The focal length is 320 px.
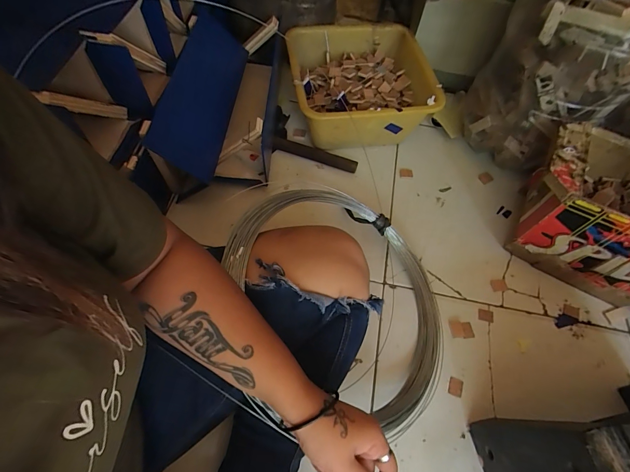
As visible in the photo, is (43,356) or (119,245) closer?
(43,356)

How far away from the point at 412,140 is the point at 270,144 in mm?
310

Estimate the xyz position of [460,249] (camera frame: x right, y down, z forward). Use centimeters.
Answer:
(26.5, 2.5, 59.1)

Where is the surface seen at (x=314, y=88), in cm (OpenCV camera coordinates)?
(-0.2, -30.7, 67.5)

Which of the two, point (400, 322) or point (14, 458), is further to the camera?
point (400, 322)

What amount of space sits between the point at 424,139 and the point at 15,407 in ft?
2.433

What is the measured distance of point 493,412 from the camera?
0.456m

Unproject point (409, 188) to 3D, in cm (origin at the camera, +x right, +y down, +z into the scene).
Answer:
(18.8, -9.5, 64.4)

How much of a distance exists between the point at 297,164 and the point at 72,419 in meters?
0.559

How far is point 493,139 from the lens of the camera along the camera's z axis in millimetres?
620

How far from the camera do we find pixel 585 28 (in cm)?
45.3

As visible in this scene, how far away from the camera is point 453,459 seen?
429 mm

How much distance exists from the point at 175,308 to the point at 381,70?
62.4 centimetres

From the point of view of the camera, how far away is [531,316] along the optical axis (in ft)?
1.741

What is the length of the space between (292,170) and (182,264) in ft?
1.340

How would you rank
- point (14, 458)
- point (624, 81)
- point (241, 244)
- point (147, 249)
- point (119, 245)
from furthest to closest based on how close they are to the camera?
point (624, 81), point (241, 244), point (147, 249), point (119, 245), point (14, 458)

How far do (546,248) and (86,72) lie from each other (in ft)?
2.441

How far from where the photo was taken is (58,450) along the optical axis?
159 mm

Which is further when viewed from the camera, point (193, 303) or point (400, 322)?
point (400, 322)

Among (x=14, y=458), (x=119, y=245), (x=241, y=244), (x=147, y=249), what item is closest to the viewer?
(x=14, y=458)

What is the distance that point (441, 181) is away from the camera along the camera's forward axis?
2.139 ft

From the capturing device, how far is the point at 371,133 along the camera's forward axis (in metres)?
0.631

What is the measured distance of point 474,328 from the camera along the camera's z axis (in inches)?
20.28
